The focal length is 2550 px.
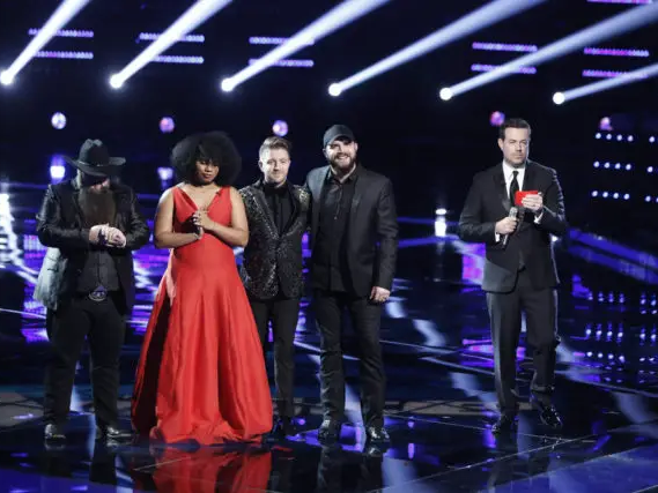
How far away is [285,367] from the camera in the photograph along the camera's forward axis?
15.0 meters

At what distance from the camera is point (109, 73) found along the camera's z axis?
218 ft

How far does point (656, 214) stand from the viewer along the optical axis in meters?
42.7

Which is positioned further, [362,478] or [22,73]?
[22,73]

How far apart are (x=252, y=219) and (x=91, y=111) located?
54.0 meters

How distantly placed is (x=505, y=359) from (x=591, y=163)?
92.2 ft

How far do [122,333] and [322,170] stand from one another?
65.5 inches

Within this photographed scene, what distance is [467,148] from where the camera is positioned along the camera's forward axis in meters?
75.3

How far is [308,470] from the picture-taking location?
13.4 metres

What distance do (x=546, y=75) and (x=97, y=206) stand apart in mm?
52239

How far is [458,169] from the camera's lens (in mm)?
69731

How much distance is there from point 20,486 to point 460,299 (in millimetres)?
15675

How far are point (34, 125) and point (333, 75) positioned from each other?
31.9ft

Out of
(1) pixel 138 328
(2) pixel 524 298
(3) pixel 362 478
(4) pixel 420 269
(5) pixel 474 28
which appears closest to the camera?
(3) pixel 362 478

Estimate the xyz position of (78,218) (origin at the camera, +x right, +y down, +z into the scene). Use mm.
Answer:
(-1420, -157, 14422)

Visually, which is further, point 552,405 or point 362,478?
point 552,405

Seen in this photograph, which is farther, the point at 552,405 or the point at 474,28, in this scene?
the point at 474,28

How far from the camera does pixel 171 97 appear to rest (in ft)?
225

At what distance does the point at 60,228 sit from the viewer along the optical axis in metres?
14.3

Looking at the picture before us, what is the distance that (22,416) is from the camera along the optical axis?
15675 mm

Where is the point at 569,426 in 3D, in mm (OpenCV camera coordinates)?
(1496, 1122, 15828)

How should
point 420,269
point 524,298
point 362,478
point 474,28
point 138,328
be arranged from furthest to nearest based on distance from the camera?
point 474,28 > point 420,269 > point 138,328 > point 524,298 > point 362,478

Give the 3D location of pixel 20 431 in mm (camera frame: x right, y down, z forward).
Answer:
(-1801, 1079, 14862)
